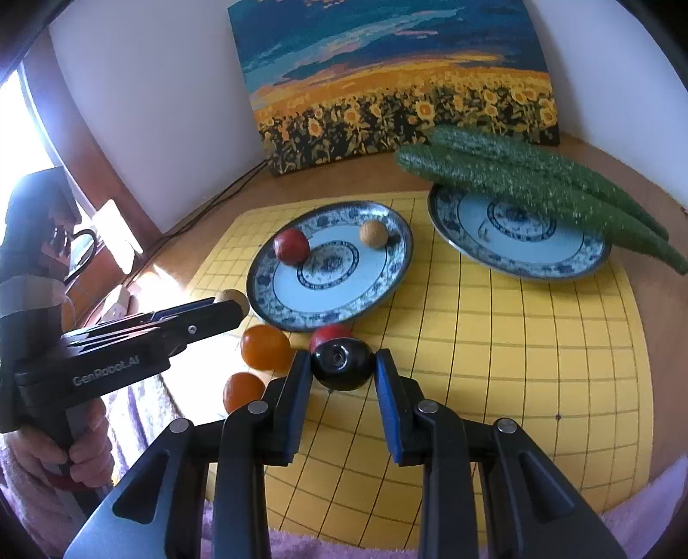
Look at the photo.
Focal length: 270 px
<question>Estimate how far from the lens the point at (342, 231) is.</question>
<answer>Approx. 250 millimetres.</answer>
<question>ok so the point at (419, 508) and the point at (371, 270), which one is further away from the camera in this shot</question>
<answer>The point at (371, 270).</answer>
<question>Nearer to camera: the point at (482, 186), or the point at (561, 346)?</question>
<answer>The point at (561, 346).</answer>
<question>Out of the point at (213, 230) and the point at (349, 260), which is closer in?</question>
<answer>The point at (349, 260).</answer>
